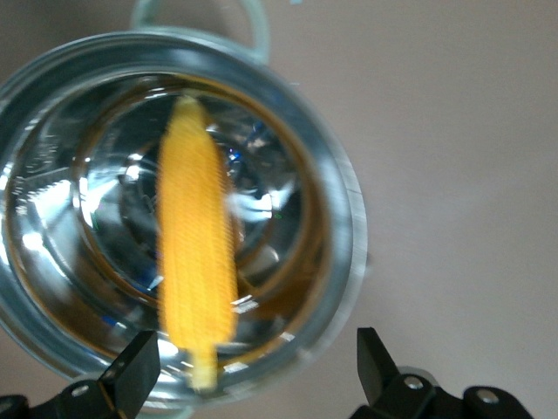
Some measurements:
Question: Does the ray from the fingers go within 4cm of the yellow corn at x=196, y=254?
Answer: No.

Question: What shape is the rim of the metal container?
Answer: Round, like a circle

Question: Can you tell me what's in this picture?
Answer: A yellow ear of corn lies in a shiny round metal pot on a plain, light-coloured surface, with two black gripper fingers at the bottom edge.

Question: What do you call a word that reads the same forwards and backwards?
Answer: A palindrome

Question: Report the depth value at the yellow corn at x=196, y=254.
Answer: Around 23.3cm.

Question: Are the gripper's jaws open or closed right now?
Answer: Open

